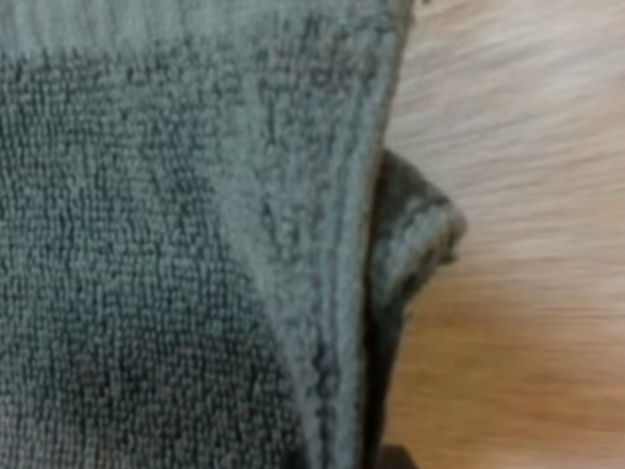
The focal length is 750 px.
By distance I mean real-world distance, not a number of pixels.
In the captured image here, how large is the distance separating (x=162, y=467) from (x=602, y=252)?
101 mm

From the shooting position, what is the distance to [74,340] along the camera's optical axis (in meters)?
0.157

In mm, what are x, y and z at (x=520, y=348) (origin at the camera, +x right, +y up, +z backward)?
(44, -24, -159)

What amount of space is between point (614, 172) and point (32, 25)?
4.79 inches

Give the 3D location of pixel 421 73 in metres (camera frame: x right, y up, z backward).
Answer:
(0.022, 0.032, -0.151)

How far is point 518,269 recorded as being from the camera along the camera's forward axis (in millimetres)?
156

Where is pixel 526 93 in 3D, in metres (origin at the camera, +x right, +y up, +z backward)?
(0.042, 0.028, -0.150)

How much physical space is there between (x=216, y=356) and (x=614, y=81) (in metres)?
0.095

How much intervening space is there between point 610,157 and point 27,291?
12.3 cm

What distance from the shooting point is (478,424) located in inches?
6.41

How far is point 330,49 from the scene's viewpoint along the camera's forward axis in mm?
137

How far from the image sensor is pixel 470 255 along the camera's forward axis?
156mm

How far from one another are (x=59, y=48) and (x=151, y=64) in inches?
0.80

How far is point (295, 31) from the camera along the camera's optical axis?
0.138 m

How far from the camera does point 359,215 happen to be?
0.138 meters

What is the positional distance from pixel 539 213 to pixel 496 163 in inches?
0.53

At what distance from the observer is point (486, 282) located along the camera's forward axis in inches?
6.18

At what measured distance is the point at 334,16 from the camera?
0.137 metres
